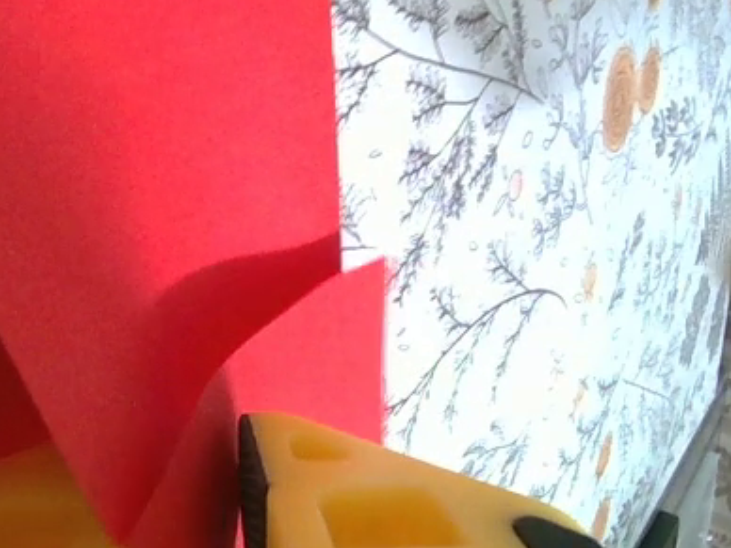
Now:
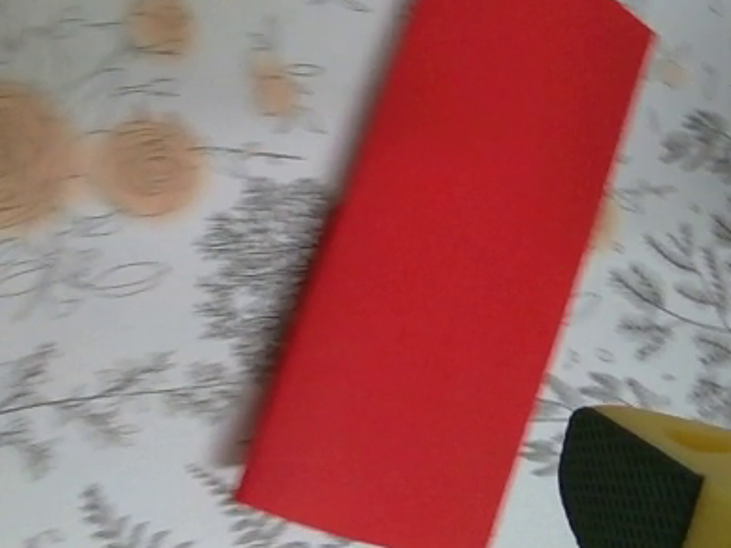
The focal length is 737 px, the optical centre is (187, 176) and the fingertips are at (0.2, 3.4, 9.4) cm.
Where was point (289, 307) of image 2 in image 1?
out of view
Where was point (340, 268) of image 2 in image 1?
out of view
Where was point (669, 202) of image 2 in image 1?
out of view
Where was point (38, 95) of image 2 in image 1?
out of view
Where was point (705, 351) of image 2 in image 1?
[416, 99]
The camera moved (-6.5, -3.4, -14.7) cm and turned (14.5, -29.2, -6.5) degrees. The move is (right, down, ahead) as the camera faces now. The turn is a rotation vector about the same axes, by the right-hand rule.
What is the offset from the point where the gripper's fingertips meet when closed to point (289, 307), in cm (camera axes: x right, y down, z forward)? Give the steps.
In image 1: out of view, so can't triangulate
Depth ≈ 21.3 cm
Right of the camera = (x - centre x) * depth / focal length = (289 - 187) * 21.3 / 737 = 2.9 cm
Down from the camera = (y - centre y) * depth / focal length = (307 - 176) * 21.3 / 737 = 3.8 cm
From the fingertips = (right, down, depth) - fingertips = (2.9, 3.8, 21.3) - (0.2, 3.4, 9.4) = (2.7, 0.4, 11.9) cm
Between the fingers? no
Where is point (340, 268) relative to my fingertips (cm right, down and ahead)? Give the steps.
In image 1: out of view, so can't triangulate
Depth ≈ 21.6 cm
Right of the camera = (x - centre x) * depth / focal length = (340 - 187) * 21.6 / 737 = 4.5 cm
Down from the camera = (y - centre y) * depth / focal length = (268 - 176) * 21.6 / 737 = 2.7 cm
From the fingertips = (right, down, depth) - fingertips = (4.5, 2.7, 21.6) - (0.2, 3.4, 9.4) = (4.3, -0.7, 12.2) cm
Between the fingers? no
